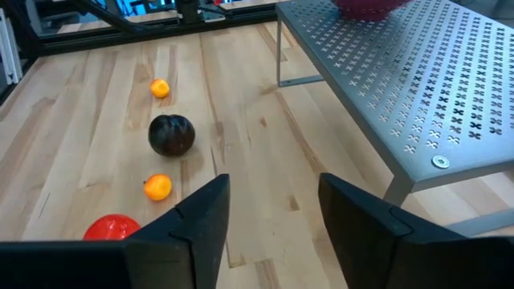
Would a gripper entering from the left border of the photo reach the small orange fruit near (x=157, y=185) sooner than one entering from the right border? Yes.
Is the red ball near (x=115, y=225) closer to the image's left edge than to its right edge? Yes.
